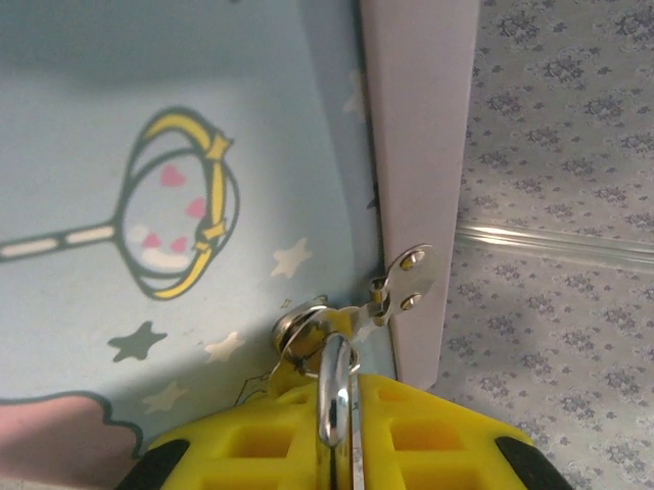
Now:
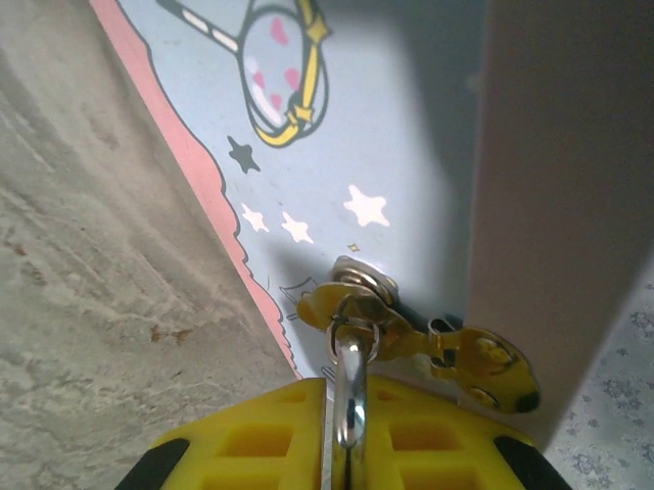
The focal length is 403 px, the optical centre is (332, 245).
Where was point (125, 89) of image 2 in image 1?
out of view
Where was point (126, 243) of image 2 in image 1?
out of view
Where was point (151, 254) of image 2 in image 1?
out of view
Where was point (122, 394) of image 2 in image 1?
out of view
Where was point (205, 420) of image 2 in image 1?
on the gripper
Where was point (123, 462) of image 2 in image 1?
out of view
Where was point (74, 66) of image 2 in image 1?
out of view
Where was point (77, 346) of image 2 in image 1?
out of view
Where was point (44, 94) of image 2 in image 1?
out of view
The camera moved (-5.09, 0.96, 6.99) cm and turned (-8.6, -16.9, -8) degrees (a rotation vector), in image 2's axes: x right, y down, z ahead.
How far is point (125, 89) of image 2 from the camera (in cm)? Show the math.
In image 1: out of view, so can't triangulate
Estimated depth ≈ 7.1 cm
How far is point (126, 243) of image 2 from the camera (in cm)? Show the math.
In image 1: out of view, so can't triangulate
Estimated depth ≈ 8.1 cm
